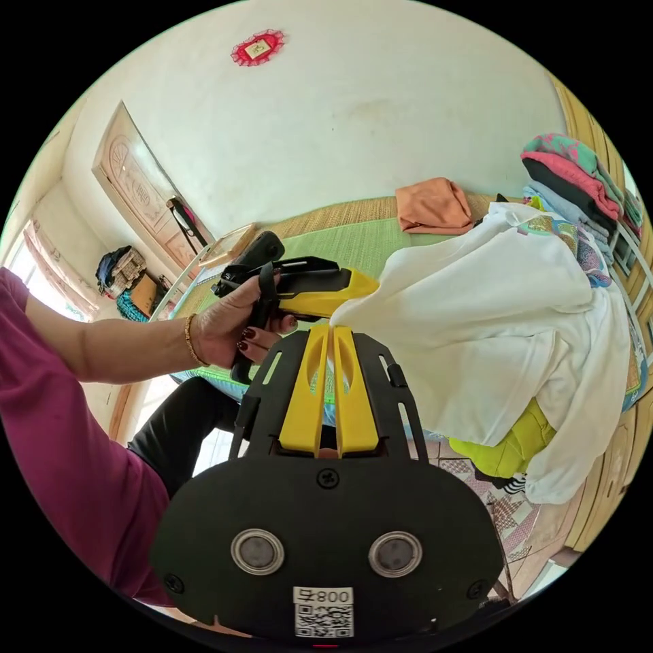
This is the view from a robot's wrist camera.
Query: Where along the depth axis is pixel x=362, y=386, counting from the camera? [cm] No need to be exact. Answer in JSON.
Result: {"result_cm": 8}
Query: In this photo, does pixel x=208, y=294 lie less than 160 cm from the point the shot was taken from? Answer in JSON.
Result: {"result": true}
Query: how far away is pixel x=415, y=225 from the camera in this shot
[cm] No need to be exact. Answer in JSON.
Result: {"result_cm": 53}
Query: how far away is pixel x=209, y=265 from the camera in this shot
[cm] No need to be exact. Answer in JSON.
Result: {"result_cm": 97}
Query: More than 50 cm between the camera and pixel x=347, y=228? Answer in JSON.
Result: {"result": true}
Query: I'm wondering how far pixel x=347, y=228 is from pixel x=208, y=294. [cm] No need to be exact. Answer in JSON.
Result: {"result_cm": 73}
